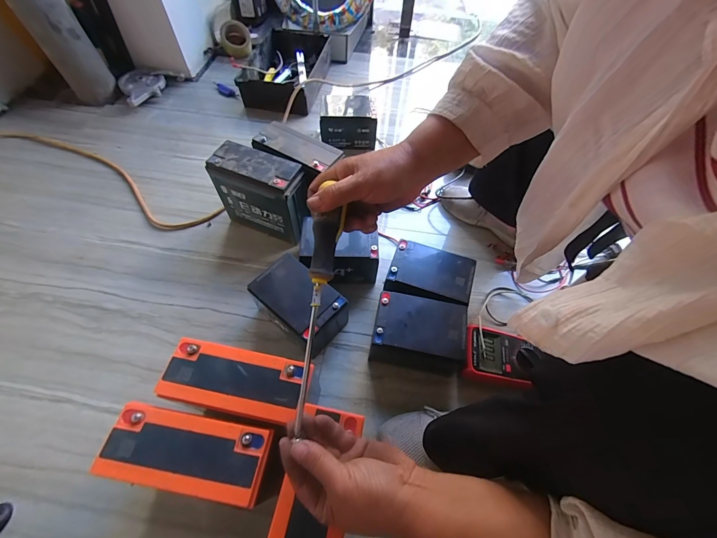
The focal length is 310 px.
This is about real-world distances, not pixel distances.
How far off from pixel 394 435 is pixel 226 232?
57.0cm

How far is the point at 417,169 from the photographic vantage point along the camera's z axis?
323 mm

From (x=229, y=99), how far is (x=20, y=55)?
1.920 ft

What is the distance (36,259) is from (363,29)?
1.370m

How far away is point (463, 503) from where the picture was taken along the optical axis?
0.871 ft

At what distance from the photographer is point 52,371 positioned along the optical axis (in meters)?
0.565

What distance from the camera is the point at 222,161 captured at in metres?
0.616

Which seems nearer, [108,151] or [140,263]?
[140,263]

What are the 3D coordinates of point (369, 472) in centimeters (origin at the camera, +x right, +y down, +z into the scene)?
(1.0, 18.2, 28.0)

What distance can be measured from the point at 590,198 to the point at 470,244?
0.558 m

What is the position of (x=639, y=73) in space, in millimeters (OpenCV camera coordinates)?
(162, -113, 180)

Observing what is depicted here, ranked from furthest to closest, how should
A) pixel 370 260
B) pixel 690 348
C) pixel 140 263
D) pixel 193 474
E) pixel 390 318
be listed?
pixel 140 263 → pixel 370 260 → pixel 390 318 → pixel 193 474 → pixel 690 348

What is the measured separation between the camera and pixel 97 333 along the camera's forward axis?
1.983ft

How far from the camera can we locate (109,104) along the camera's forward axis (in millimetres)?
987

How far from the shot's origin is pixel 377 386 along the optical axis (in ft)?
1.910

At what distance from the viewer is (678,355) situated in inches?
5.25

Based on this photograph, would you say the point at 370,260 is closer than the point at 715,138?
No

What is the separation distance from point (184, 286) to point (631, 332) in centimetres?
72.3

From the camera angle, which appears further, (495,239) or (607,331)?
(495,239)

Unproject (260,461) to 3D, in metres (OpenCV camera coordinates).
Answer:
(-0.112, 0.219, 0.356)

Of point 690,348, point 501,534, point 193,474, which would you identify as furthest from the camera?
point 193,474

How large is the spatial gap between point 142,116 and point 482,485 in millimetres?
1249

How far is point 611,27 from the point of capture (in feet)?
0.628
